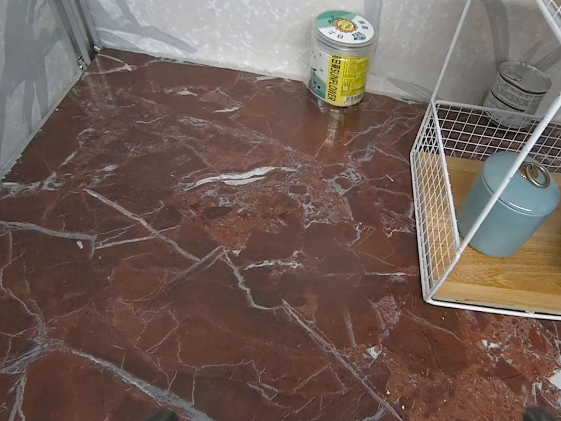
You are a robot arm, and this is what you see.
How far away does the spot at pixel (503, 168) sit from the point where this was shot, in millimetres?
It's 324 mm away.

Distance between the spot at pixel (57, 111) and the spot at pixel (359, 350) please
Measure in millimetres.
Roughly 419 mm.

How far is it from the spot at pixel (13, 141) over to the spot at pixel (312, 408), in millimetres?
Just about 455 mm.

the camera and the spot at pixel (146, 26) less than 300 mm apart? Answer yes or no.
no

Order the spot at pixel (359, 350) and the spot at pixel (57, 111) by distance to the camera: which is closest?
The spot at pixel (359, 350) is closer to the camera.

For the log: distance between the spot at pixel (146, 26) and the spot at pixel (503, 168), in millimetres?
roughly 500 mm

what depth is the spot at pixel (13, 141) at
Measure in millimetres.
The camera is 512 mm from the spot at pixel (13, 141).

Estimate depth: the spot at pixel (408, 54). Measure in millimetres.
Roughly 531 mm.

